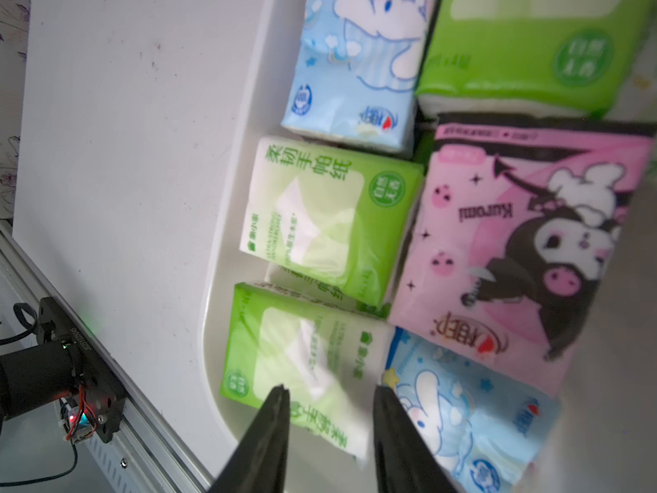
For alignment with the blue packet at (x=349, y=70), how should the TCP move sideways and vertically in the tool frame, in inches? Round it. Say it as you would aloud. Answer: Right by zero inches, up by four inches.
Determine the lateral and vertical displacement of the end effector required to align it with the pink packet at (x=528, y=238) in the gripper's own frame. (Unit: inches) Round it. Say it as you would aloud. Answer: Right by two inches, up by two inches.
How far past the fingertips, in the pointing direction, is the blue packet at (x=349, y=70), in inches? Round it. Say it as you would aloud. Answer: Two inches.
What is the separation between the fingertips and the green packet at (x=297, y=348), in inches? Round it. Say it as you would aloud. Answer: One inch.
